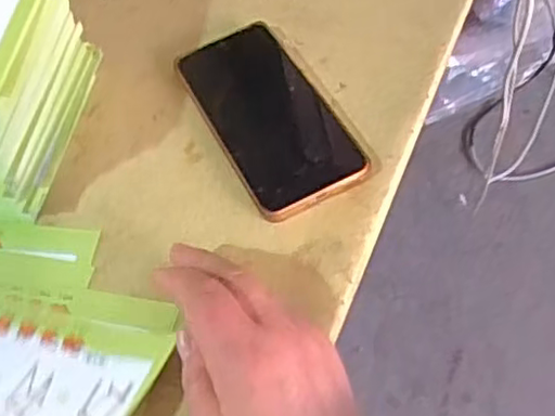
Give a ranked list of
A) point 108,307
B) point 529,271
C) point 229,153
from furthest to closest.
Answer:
point 529,271 > point 229,153 > point 108,307

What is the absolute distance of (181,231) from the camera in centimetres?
45.9

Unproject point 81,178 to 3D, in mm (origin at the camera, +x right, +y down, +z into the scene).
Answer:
(-132, -20, 487)

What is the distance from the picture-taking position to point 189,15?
56.3 cm

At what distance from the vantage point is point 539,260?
123.8 centimetres

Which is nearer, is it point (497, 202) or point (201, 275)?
point (201, 275)

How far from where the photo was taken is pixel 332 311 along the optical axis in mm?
416

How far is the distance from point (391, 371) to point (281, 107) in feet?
2.375

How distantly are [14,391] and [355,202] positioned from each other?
229mm

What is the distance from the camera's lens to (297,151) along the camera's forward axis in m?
0.470

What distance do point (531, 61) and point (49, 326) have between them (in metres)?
1.167

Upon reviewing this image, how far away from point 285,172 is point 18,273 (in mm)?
177

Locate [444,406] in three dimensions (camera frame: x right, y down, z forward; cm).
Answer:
(24.1, 28.6, 105.7)

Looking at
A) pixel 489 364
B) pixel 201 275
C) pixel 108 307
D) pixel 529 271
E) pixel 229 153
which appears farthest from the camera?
pixel 529 271

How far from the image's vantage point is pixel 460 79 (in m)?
1.336

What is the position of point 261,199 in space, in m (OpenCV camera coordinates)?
(-0.010, -0.005, 0.458)

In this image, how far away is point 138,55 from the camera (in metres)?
0.542

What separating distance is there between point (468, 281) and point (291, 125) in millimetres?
809

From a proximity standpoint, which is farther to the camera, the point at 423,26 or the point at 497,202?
the point at 497,202

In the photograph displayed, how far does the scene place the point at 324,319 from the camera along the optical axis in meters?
0.412

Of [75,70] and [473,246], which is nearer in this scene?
[75,70]

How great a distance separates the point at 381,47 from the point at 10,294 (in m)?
0.312

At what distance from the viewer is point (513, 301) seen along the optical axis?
46.82 inches
